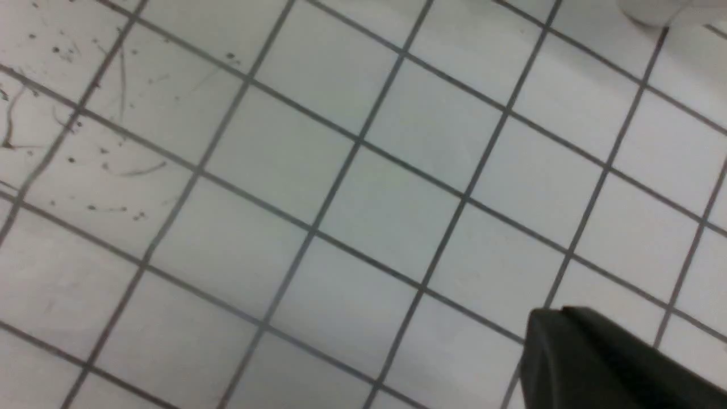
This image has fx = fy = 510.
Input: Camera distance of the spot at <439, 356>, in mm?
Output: It's about 197 millimeters away.
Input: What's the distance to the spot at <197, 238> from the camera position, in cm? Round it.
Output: The spot at <197, 238> sits about 19 centimeters away.
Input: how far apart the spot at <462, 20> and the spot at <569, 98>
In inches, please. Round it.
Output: I'd say 2 inches.
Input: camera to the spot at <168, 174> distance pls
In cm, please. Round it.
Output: It's roughly 19 centimeters from the lens.
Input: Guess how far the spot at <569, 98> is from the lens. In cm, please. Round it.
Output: The depth is 22 centimeters.
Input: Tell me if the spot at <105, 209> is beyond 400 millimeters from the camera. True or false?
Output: false
